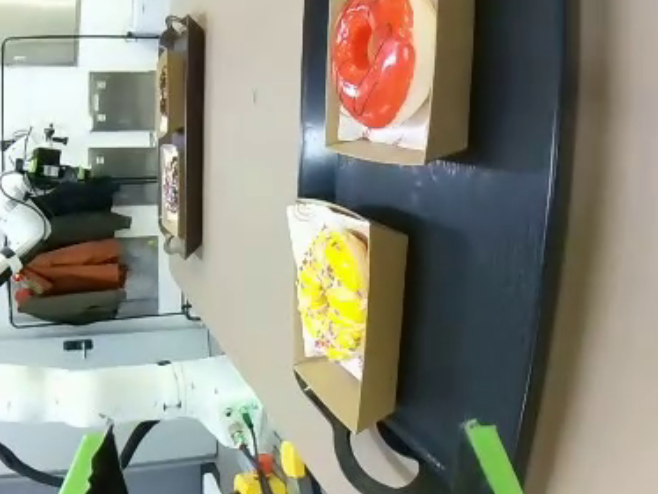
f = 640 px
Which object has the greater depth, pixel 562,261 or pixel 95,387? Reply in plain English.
The farther one is pixel 95,387.
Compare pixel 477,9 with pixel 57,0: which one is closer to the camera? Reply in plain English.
Pixel 477,9, it seems.
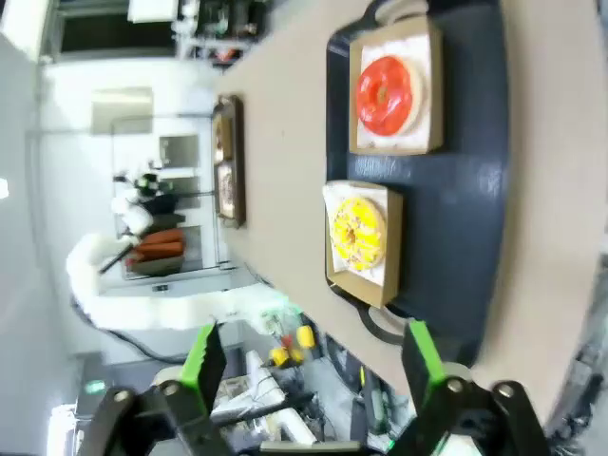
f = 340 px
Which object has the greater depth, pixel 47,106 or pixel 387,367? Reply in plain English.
The farther one is pixel 47,106.
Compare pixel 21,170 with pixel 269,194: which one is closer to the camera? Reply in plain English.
Pixel 269,194, it seems.
